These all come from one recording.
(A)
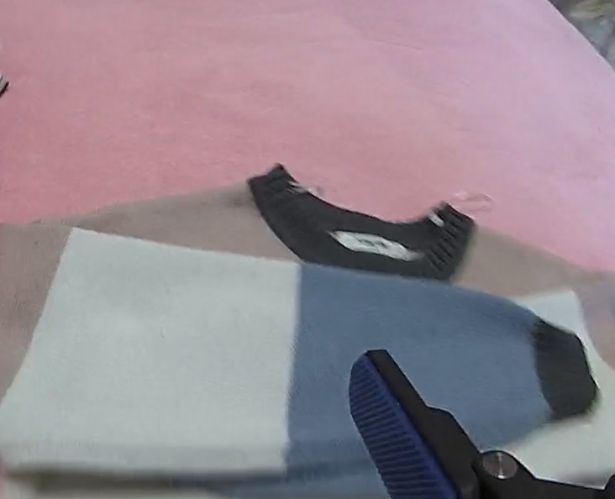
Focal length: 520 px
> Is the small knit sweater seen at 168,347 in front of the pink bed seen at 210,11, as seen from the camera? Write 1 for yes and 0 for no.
1
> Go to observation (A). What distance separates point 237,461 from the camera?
23.2 centimeters.
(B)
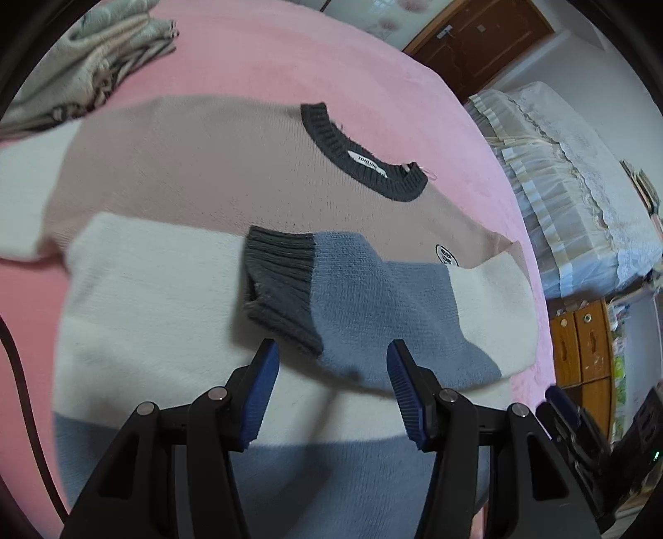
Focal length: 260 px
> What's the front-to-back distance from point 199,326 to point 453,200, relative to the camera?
21.5 centimeters.
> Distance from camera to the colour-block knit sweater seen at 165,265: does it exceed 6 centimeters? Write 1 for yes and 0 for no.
1
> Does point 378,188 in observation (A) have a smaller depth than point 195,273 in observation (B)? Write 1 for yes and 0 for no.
0
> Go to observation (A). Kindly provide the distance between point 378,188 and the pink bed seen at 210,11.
32.0 centimeters.
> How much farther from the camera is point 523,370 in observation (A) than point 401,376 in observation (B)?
22.1 centimeters.
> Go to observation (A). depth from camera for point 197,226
33.0 centimeters.
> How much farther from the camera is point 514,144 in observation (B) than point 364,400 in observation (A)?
86.7 centimeters.
